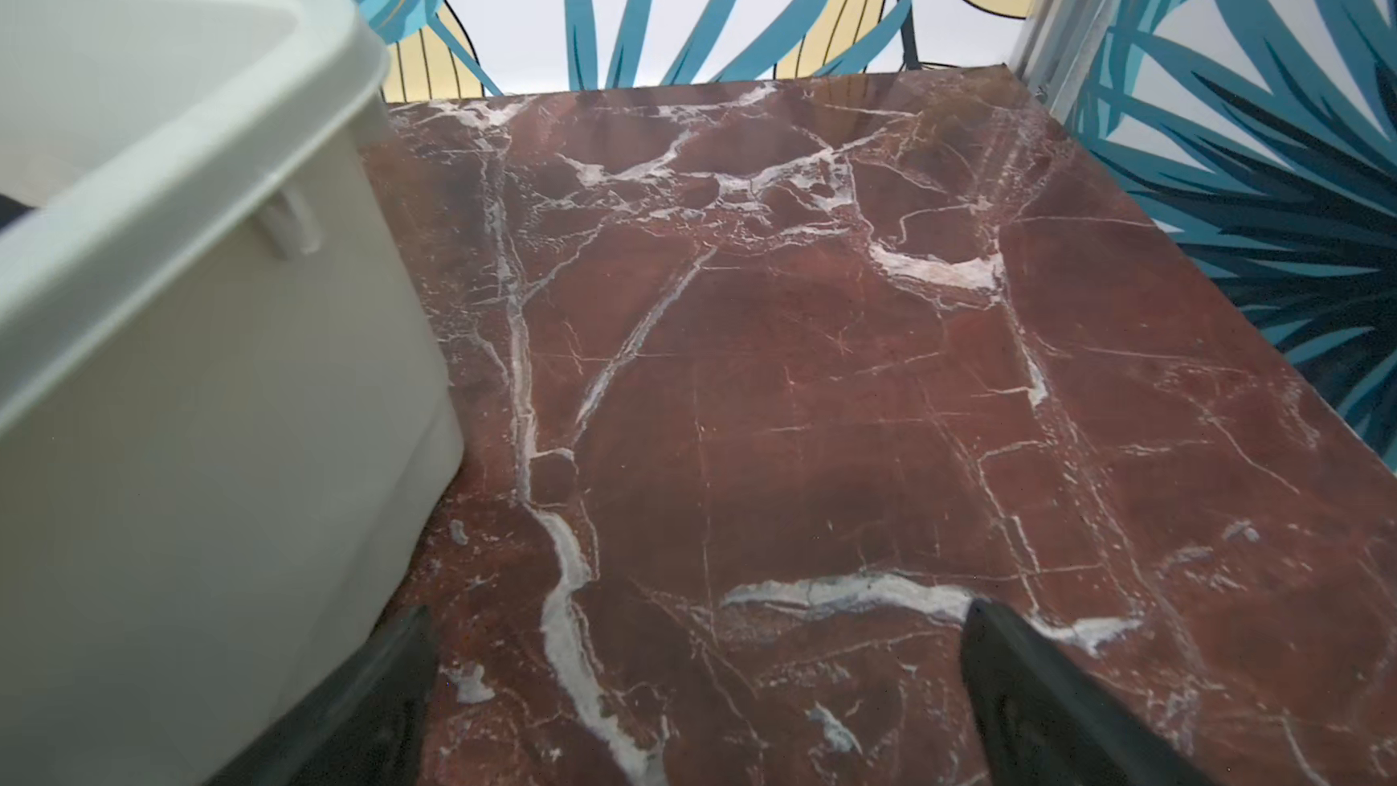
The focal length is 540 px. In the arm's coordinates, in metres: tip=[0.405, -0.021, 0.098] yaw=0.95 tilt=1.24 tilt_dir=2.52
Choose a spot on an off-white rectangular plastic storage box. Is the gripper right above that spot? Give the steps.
Off-white rectangular plastic storage box: at (195, 390)
Spot straight below the gripper: (706, 729)
Gap right in the picture ≈ -0.085 m
Gap up in the picture ≈ 0.025 m
Picture right, in the arm's axes = (cos(yaw), sin(yaw)) = (cos(0.95), sin(0.95)) = (0.582, 0.813)
Picture up, in the arm's axes = (-sin(yaw), cos(yaw)) = (-0.813, 0.582)
Move = gap right * picture right + gap up * picture up = -0.085 * (0.582, 0.813) + 0.025 * (-0.813, 0.582) = (-0.070, -0.055) m
Target = tip + move = (0.405, -0.021) + (-0.070, -0.055) = (0.335, -0.076) m
Distance to move = sqrt((-0.070)^2 + (-0.055)^2) = 0.089 m
Lined up (within 0.02 m)? 0.089 >= 0.02, so no
